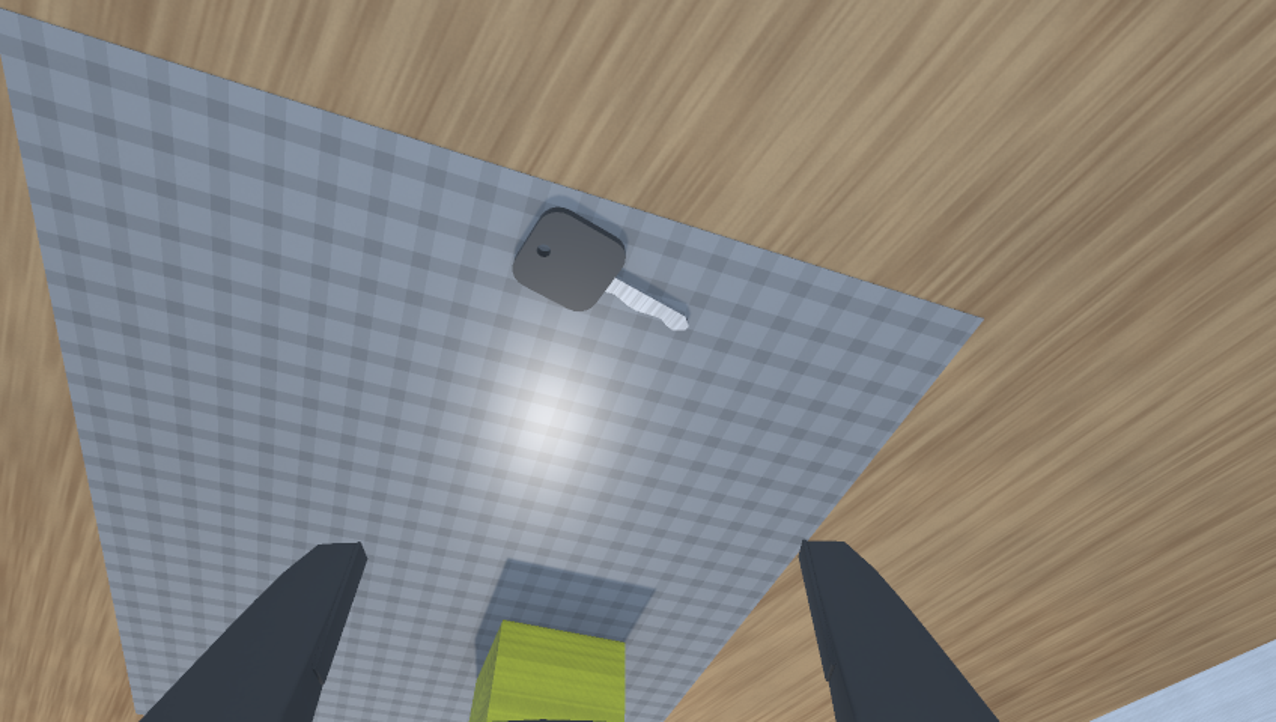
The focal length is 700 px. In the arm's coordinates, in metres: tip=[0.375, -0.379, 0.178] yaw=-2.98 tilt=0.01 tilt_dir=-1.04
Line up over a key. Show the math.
Key: at (583, 266)
Where the gripper would land: (599, 300)
Gap right in the picture ≈ -0.004 m
Gap up in the picture ≈ 0.014 m
Picture right, in the arm's axes = (cos(yaw), sin(yaw)) = (cos(-2.98), sin(-2.98)) = (-0.987, -0.161)
Picture up, in the arm's axes = (-sin(yaw), cos(yaw)) = (0.161, -0.987)
Move = gap right × picture right + gap up × picture up = -0.004 × (-0.987, -0.161) + 0.014 × (0.161, -0.987) = (0.006, -0.013) m
Goal = tip + move = (0.375, -0.379) + (0.006, -0.013) = (0.381, -0.392) m
Distance to move = √(0.006² + (-0.013)²) = 0.014 m
Lined up already (within 0.02 m)? 0.014 < 0.02, so yes
